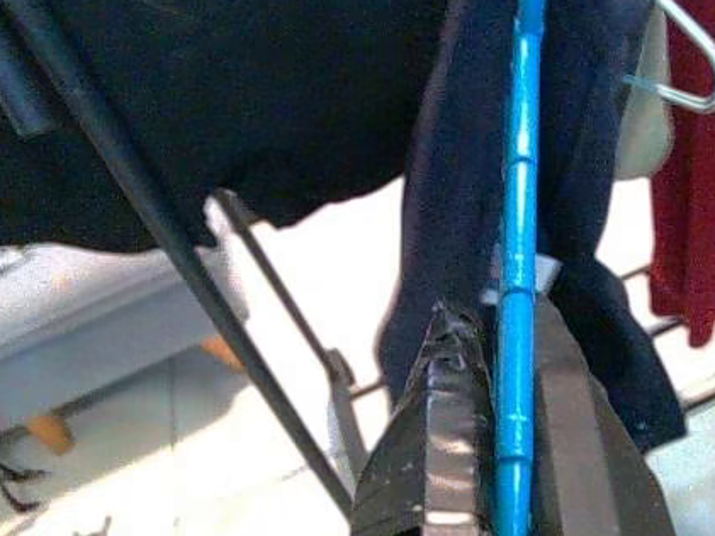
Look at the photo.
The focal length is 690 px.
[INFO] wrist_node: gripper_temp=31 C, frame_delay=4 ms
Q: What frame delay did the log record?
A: 4 ms
Q: camera to the navy garment seen at (270,50) distance pls
A: Approximately 0.341 m.
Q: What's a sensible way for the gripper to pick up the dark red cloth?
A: Pinch a fold of the fabric gently and lift it slowly so it doesn't snag.
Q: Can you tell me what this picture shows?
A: Dark and red clothes hang around a rack with thin dark bars, with a gripper and a shiny blue rod in the foreground and a sunlit tiled floor below.
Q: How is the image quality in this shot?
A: Grainy and soft, with overexposed patches
Q: Nearer to camera: the spot at pixel (282,24), or the point seen at (522,236)?
A: Should be the point seen at (522,236).
